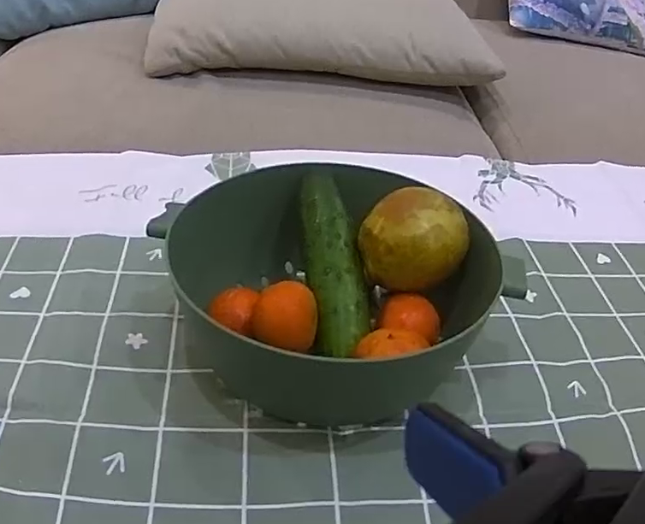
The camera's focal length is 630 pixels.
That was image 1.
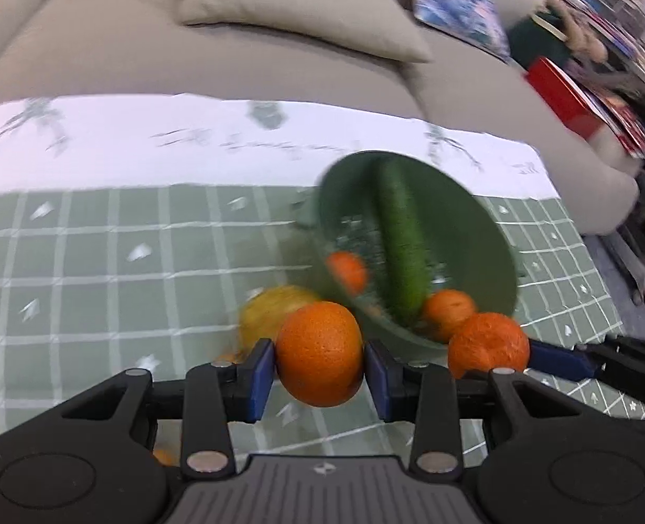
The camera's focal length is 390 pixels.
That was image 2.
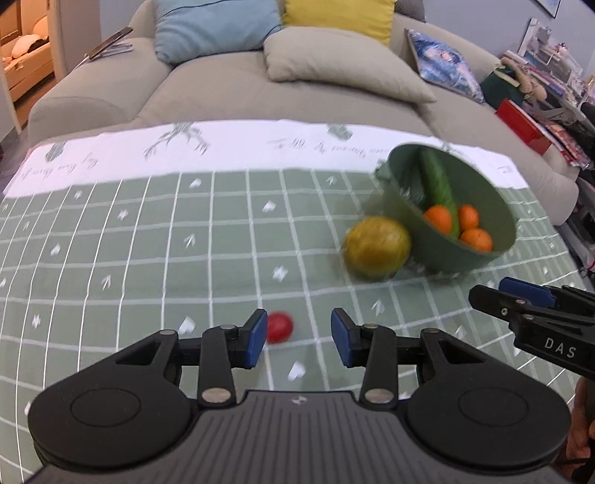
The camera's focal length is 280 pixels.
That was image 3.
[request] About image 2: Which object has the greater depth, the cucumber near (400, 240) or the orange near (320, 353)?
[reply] The cucumber is further.
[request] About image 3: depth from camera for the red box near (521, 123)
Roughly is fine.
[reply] It's 30 inches away.
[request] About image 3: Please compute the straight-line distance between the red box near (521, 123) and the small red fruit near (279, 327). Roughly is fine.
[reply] roughly 47 inches
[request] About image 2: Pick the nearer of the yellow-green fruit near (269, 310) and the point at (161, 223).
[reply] The closer one is the yellow-green fruit near (269, 310).
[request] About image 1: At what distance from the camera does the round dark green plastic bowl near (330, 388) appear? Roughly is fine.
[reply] Its depth is about 12 inches.
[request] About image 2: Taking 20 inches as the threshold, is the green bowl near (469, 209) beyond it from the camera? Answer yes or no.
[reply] No
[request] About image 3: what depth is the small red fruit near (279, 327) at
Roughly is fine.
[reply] Roughly 9 inches.
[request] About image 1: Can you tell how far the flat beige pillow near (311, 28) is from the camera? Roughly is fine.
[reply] The camera is 30 inches from the flat beige pillow near (311, 28).
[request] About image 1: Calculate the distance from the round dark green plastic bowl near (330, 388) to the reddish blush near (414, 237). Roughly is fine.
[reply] Around 4 inches, point to point.
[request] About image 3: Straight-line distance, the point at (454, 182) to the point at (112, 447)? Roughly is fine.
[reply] Approximately 18 inches.
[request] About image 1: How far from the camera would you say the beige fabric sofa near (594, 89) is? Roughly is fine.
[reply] Its depth is about 35 inches.
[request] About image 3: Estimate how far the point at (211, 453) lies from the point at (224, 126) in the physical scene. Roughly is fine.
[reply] My estimate is 20 inches.
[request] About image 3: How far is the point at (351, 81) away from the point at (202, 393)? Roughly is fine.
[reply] It's about 28 inches.
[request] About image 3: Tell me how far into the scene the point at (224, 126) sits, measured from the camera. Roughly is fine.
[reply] About 18 inches from the camera.
